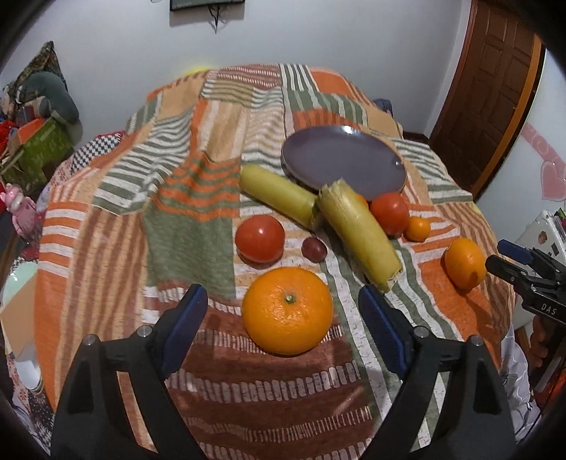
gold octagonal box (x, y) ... not in view
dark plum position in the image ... x=314, y=249
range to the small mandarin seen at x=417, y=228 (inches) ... 9
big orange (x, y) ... x=288, y=311
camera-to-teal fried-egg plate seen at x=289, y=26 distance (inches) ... not in the image
